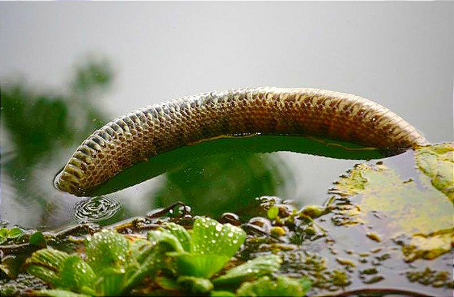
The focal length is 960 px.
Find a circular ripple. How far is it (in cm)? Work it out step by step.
Location: (95, 209)
Edges: (71, 212), (121, 205)
Size in pixels = √((121 - 71)² + (212 - 205)²) = 50 px
Actual size ≈ 4.4 cm
Depth = focal length · actual size / size in pixels = 960 · 4.4 / 50 = 84.5 cm
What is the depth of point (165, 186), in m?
0.859
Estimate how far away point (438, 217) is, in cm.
71.9
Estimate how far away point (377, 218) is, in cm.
73.5
